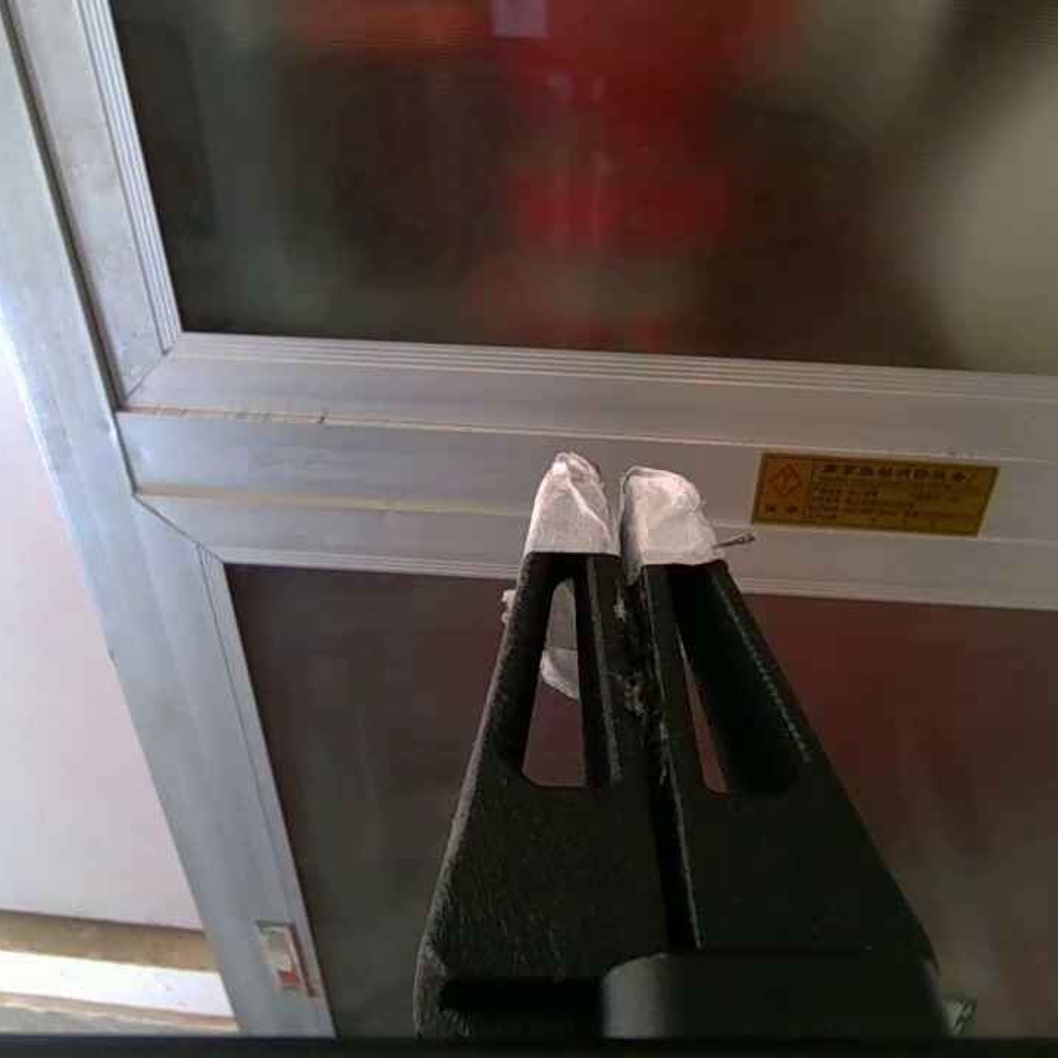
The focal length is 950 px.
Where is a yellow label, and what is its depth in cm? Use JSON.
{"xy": [820, 490], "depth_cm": 35.5}
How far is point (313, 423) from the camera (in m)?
0.366
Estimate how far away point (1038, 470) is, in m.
0.341
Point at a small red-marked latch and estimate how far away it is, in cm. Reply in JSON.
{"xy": [278, 942], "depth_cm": 58.5}
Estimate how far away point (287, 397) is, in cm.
36.9
